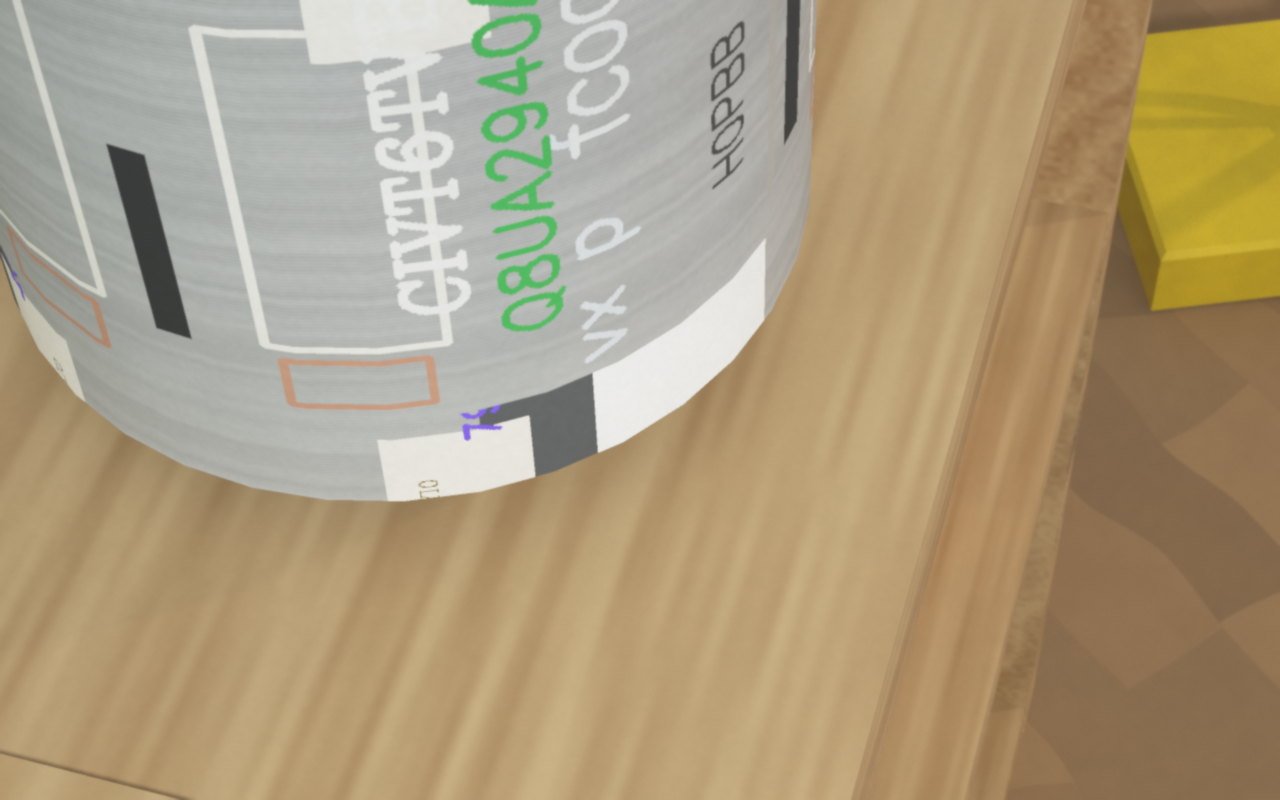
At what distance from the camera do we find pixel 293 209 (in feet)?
0.717

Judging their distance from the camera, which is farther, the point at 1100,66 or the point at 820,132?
the point at 1100,66

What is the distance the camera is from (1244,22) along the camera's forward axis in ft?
2.905

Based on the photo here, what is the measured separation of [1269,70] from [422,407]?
2.107 feet

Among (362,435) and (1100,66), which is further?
(1100,66)

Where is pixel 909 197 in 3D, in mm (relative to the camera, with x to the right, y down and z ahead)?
(29, -22, 282)

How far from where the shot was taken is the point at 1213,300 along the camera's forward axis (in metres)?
0.805

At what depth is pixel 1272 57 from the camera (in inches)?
32.93

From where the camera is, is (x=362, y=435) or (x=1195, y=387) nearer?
(x=362, y=435)

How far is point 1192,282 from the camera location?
796mm

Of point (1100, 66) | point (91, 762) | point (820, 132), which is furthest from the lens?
point (1100, 66)

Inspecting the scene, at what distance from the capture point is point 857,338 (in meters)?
0.270

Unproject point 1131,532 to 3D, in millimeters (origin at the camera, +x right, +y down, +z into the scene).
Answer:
(144, 39, 755)

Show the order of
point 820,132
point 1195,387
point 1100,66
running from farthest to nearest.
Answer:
point 1195,387 → point 1100,66 → point 820,132

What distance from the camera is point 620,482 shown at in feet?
0.850

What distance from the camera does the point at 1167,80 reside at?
0.831m

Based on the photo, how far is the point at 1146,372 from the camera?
0.792 meters

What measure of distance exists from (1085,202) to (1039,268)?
20 millimetres

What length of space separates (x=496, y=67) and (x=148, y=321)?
48mm

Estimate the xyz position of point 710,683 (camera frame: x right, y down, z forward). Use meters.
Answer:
(0.007, 0.027, 0.244)

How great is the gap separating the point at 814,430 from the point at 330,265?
0.061m

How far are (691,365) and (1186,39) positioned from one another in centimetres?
62.4

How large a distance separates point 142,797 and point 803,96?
91 millimetres
